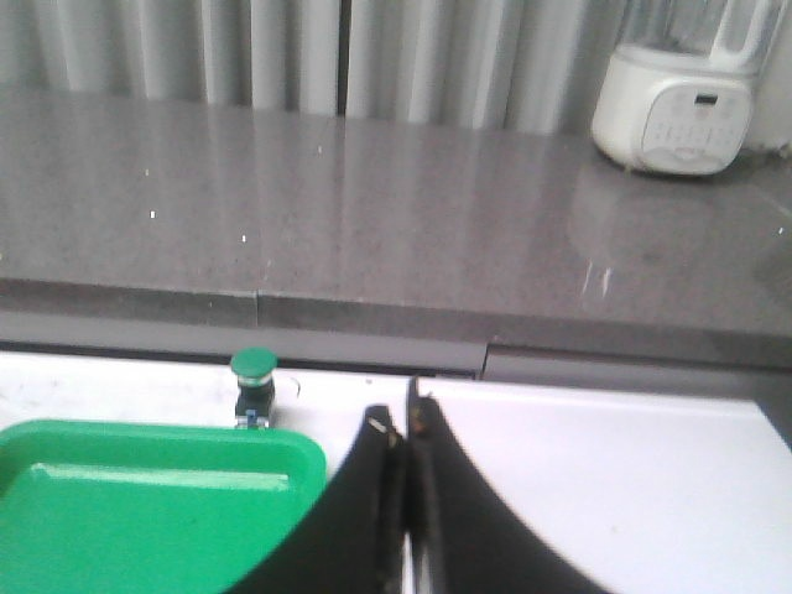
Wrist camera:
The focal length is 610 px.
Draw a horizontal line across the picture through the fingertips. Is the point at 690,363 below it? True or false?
false
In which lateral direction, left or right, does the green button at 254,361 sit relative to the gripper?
left
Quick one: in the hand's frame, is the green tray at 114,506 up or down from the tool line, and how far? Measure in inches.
9.9 down
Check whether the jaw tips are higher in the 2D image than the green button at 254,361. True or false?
false
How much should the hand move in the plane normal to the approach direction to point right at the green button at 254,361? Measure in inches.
4.8 left and 6.7 down
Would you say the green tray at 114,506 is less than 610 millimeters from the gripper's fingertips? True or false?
true
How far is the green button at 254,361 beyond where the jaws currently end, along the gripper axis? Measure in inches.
14.0
